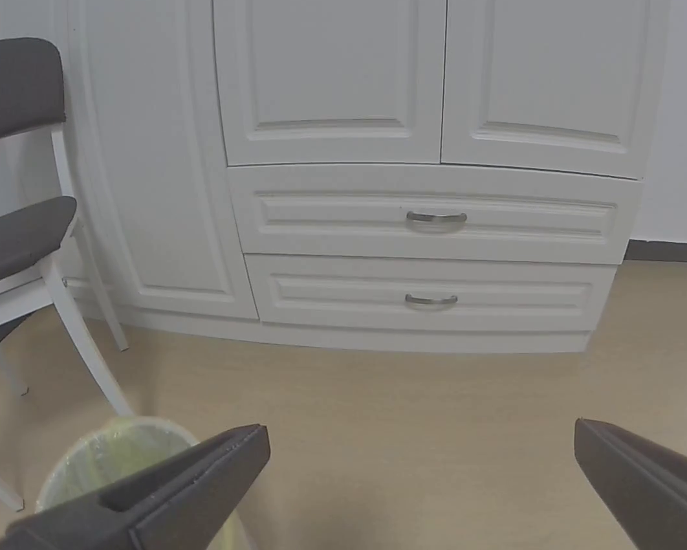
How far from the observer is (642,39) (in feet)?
1.11

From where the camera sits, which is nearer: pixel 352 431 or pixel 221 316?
pixel 352 431

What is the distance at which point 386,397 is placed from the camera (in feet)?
2.22

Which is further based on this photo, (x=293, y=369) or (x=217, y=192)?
(x=293, y=369)

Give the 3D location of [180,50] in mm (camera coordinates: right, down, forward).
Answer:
(-320, -402, 531)

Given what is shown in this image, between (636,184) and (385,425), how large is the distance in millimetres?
672

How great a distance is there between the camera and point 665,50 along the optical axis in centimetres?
33.1

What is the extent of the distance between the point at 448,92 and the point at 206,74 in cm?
43.4

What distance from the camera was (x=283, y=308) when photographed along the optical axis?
0.78 metres

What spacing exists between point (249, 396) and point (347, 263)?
1.183 feet

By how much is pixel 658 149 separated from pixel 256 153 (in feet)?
4.32

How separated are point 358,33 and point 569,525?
33.71 inches

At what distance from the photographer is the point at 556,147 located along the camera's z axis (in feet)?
1.56

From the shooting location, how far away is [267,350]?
844 mm

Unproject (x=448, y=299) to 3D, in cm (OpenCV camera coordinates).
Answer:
(21.7, 5.3, 67.4)

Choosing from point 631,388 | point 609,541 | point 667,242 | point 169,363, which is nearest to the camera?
point 609,541

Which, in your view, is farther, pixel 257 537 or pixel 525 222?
pixel 525 222

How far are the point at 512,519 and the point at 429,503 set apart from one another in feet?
0.45

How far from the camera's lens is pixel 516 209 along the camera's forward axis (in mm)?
541

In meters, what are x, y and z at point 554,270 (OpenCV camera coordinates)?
(0.419, -0.006, 0.587)

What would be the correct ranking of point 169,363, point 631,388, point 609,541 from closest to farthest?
point 609,541 < point 631,388 < point 169,363

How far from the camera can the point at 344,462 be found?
0.56 meters

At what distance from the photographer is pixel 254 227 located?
0.68 metres
